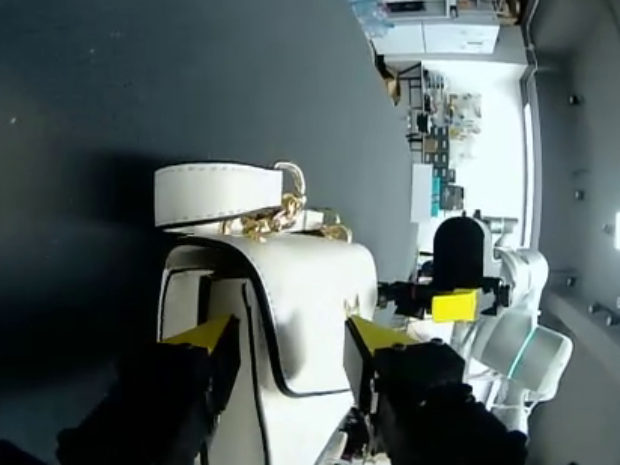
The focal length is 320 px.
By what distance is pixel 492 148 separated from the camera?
5.030 m

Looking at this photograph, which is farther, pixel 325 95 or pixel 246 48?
pixel 325 95

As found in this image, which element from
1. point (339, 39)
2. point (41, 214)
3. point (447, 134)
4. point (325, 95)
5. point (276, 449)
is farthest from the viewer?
point (447, 134)

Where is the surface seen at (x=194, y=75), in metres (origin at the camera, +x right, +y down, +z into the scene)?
(-0.053, -0.073, 0.129)

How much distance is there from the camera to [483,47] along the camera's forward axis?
3.687 meters

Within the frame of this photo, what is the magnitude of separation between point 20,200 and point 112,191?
0.037 meters

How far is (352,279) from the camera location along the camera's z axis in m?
0.183

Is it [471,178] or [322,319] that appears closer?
[322,319]

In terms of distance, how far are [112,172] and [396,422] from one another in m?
0.120

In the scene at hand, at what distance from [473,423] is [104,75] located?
6.07 inches

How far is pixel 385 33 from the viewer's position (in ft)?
10.284

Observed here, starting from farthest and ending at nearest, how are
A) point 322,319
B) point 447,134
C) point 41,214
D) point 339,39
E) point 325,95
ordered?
point 447,134, point 339,39, point 325,95, point 322,319, point 41,214

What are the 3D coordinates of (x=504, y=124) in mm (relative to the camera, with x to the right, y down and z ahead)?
(3692, -1932, 4912)

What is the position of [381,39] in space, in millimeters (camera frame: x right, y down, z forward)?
(965, -2456, 3500)

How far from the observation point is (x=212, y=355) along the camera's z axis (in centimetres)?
8.1

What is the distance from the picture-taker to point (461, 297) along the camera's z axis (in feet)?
0.777

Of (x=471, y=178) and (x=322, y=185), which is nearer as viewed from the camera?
(x=322, y=185)

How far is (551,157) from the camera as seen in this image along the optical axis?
410.1cm

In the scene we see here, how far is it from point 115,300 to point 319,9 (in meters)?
0.310

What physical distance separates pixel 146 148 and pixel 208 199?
0.129ft

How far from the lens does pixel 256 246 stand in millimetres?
115

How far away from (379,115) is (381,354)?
1.822ft

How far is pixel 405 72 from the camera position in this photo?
4.955 m
